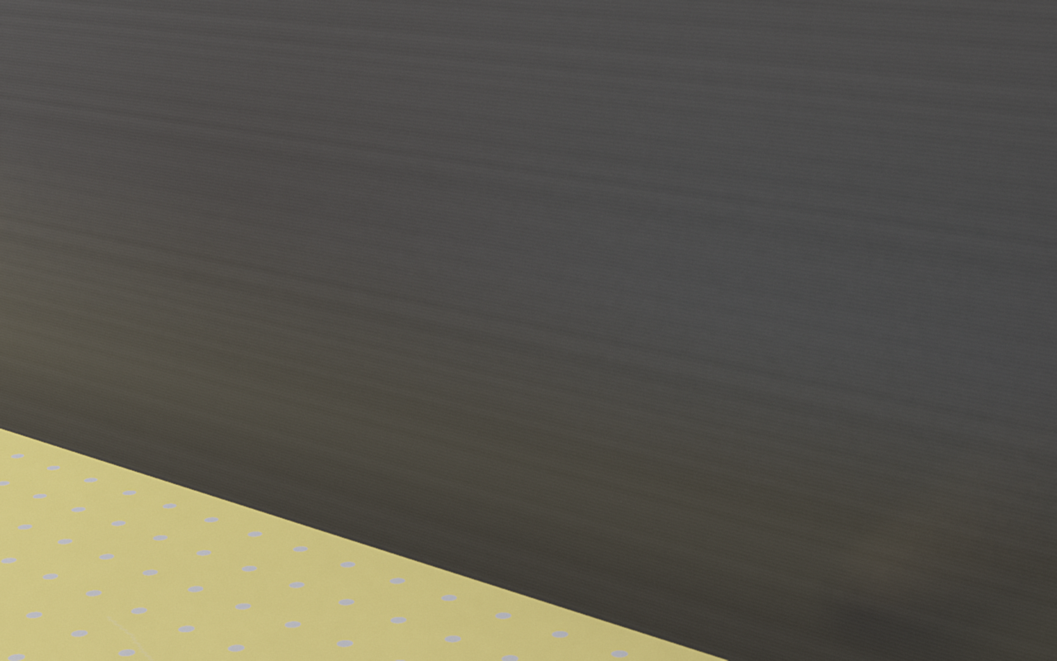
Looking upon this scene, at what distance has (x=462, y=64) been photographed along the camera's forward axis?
0.354m

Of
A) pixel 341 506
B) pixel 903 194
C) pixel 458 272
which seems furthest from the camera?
pixel 341 506

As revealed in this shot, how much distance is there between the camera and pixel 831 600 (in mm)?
325

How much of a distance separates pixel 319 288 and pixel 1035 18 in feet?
0.524

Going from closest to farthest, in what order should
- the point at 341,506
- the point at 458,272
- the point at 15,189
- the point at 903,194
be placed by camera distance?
the point at 903,194 < the point at 458,272 < the point at 341,506 < the point at 15,189

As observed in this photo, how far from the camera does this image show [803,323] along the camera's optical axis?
12.51 inches

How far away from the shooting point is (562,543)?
0.362 metres

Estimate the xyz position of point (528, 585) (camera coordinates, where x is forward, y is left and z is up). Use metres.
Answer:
(0.370, 0.000, -0.047)

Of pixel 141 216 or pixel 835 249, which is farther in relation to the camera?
pixel 141 216

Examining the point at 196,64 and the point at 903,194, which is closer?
the point at 903,194

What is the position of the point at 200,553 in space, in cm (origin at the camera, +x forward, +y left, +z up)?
(39.5, 6.4, -4.3)

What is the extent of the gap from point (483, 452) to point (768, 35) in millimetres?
101

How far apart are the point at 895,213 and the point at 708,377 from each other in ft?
0.152

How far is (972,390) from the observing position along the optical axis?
0.985 ft

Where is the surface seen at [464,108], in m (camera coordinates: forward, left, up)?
(0.356, 0.011, 0.039)

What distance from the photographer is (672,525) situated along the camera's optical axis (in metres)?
0.344

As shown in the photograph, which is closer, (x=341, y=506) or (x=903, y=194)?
(x=903, y=194)

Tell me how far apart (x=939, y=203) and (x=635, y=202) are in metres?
0.057

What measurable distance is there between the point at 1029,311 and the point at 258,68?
165 mm

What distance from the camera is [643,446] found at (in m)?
0.345

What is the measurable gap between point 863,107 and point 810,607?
8.2cm

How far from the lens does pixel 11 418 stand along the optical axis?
471 millimetres

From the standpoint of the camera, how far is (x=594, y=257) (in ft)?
1.127
